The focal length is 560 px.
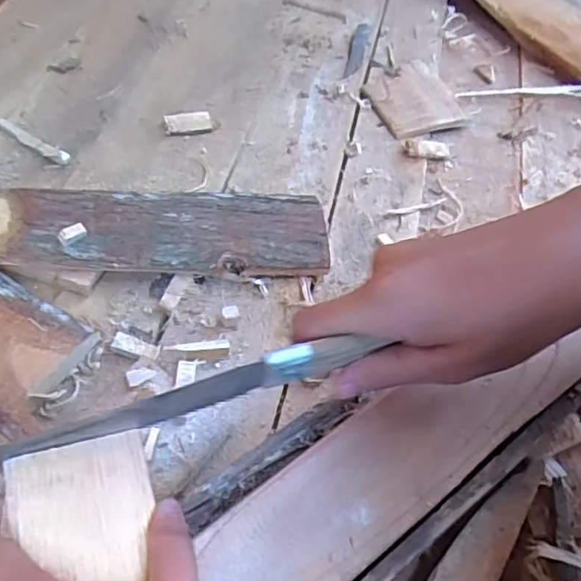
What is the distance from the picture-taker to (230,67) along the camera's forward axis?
0.578 m

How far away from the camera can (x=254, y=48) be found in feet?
2.012

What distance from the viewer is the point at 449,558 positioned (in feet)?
0.952

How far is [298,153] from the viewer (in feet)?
1.690

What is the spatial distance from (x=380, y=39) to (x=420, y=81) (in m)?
0.083

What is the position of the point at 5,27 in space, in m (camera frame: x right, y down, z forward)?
(-0.298, -0.274, 0.590)

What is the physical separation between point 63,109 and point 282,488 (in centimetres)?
42.9

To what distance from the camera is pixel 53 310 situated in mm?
355

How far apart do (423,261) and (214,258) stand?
194mm

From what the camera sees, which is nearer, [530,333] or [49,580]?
[49,580]

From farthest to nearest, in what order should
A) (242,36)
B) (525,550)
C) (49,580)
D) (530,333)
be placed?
(242,36) → (525,550) → (530,333) → (49,580)

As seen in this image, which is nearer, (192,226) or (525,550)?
(525,550)

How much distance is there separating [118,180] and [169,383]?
0.205m

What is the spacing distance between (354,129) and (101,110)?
23.9cm

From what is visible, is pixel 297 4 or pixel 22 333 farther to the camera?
pixel 297 4

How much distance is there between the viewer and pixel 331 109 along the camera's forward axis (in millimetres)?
558

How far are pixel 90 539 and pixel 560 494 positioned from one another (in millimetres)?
259

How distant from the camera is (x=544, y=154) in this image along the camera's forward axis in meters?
0.555

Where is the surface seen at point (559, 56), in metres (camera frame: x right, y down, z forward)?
(0.274, -0.238, 0.619)

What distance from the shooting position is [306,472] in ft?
0.882

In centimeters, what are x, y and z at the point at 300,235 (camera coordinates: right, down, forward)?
(0.7, -4.0, 42.3)

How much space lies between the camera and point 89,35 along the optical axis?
24.24 inches

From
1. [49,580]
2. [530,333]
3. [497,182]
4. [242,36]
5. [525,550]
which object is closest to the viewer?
[49,580]
